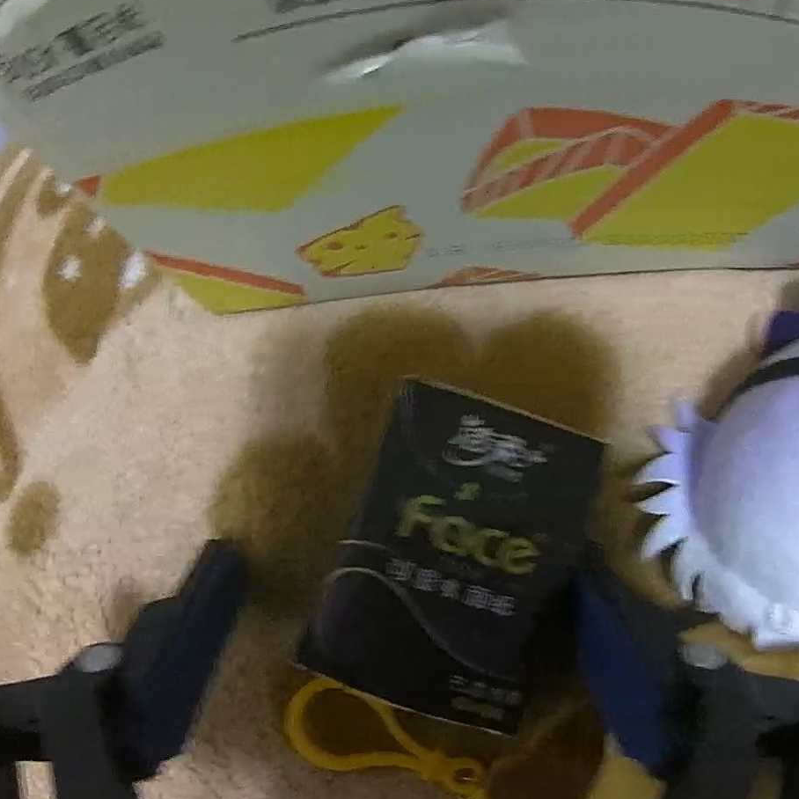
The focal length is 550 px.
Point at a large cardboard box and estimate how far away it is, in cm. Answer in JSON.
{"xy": [384, 64], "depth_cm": 6.5}
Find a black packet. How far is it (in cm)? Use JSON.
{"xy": [467, 529], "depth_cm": 10.1}
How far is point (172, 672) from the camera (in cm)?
7.7
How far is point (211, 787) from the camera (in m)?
0.10
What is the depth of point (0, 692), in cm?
6.0
